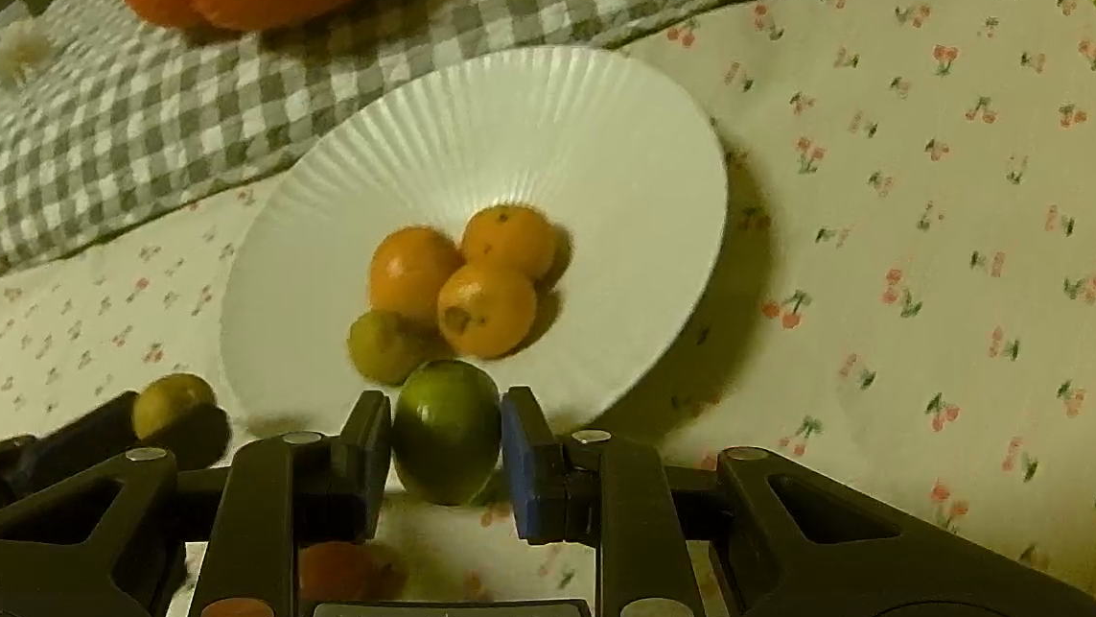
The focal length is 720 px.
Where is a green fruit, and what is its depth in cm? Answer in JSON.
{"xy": [445, 435], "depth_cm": 12.8}
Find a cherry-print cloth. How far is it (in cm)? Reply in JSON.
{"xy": [962, 296], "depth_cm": 19.9}
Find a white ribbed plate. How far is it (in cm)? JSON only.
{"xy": [589, 136], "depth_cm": 29.2}
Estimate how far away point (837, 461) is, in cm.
18.8
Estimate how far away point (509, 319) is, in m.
0.244
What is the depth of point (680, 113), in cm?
25.8
